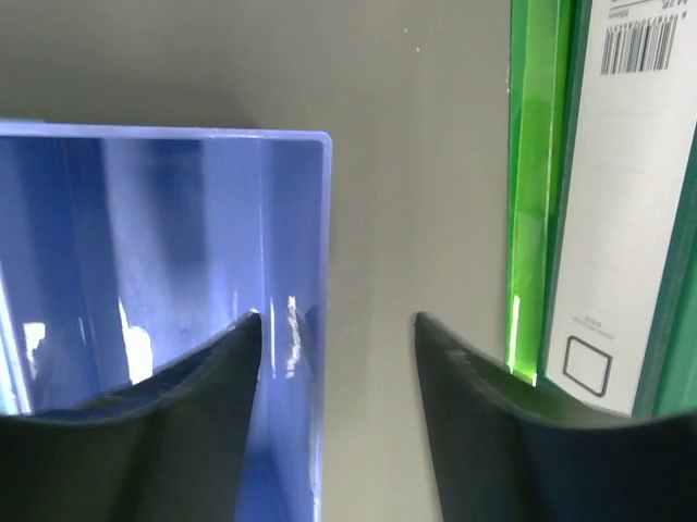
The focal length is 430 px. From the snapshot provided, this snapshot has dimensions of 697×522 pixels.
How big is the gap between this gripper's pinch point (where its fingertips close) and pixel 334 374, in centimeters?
7.2

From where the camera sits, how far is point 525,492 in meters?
0.06

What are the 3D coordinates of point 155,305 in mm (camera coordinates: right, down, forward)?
(-78, 16, 171)

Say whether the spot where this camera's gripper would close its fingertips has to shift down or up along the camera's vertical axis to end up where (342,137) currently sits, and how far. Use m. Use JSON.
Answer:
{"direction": "up", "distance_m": 0.073}

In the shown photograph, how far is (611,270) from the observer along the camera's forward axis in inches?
7.05

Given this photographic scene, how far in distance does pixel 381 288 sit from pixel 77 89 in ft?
0.47

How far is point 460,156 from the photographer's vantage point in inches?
7.81

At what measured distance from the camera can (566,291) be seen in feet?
0.67

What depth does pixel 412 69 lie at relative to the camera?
178 mm

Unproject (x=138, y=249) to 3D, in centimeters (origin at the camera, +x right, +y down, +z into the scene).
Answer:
(-8.0, -0.6, 16.2)

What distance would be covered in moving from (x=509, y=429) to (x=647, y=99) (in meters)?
0.15

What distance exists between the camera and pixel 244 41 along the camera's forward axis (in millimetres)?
153

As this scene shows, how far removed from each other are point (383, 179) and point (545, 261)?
0.313 ft

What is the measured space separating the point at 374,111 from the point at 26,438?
16.4cm

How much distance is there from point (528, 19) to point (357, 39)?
78mm

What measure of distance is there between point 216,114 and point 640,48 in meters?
0.16

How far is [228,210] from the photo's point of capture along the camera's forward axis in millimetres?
169

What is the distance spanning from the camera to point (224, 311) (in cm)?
18.1

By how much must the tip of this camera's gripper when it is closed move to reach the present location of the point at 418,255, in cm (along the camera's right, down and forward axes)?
(3.8, -2.5, 5.8)

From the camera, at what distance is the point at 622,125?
0.16m

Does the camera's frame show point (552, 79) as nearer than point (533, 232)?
Yes

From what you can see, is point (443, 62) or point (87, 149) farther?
point (443, 62)

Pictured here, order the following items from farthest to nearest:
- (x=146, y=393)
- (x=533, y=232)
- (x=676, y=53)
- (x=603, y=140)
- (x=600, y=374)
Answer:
(x=533, y=232), (x=600, y=374), (x=603, y=140), (x=676, y=53), (x=146, y=393)

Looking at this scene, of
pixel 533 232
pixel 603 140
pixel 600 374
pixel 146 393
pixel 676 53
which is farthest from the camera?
pixel 533 232

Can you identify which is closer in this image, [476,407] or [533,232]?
[476,407]

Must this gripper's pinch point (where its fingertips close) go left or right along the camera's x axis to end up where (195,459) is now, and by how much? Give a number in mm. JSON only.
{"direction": "left", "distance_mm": 26}

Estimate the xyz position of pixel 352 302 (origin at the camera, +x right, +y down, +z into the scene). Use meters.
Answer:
(0.002, 0.018, 0.203)
